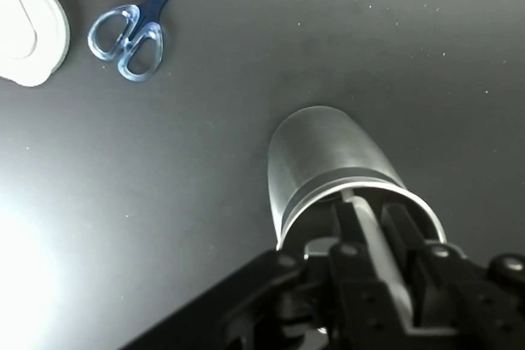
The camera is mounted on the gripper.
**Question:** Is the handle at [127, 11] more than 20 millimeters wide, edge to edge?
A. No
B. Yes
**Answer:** B.

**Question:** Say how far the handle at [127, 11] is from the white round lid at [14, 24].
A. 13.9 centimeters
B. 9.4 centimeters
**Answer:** B.

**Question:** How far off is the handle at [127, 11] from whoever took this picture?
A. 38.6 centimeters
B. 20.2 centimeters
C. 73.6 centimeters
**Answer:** A.

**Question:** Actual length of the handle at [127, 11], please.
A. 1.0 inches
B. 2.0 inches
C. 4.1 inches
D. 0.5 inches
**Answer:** B.

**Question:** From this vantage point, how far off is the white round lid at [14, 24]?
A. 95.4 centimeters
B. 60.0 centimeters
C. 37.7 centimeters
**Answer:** C.

